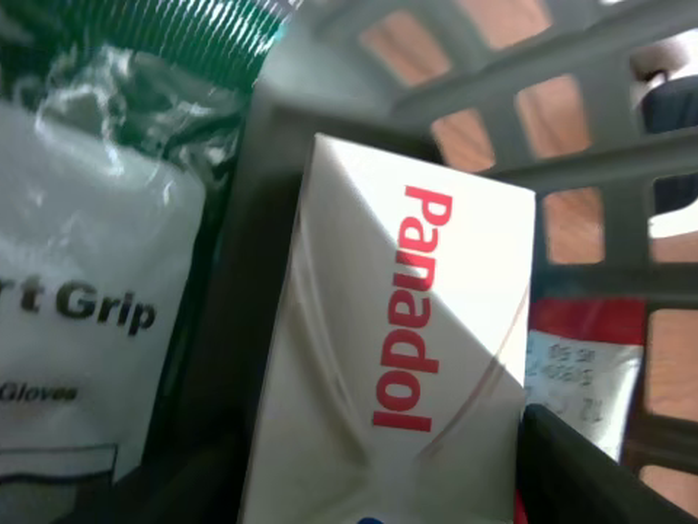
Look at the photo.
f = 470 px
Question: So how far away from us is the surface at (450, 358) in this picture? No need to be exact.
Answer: Seen from the camera, the surface at (450, 358) lies at a depth of 8 centimeters.

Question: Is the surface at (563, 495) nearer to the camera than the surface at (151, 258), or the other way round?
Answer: Of the surface at (151, 258) and the surface at (563, 495), the one in front from the camera's view is the surface at (563, 495).

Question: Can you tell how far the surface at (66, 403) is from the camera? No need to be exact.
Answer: The camera is separated from the surface at (66, 403) by 8 centimeters.

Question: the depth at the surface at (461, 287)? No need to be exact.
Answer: Measured from the camera, the surface at (461, 287) is 8 centimeters away.

